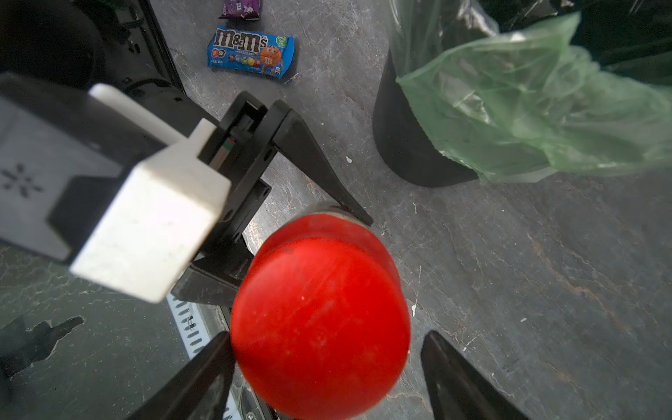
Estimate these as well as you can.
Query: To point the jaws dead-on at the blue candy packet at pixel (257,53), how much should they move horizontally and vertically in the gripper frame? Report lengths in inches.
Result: 4.3 in left, 4.9 in up
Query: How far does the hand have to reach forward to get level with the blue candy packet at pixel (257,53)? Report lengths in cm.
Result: 34.0 cm
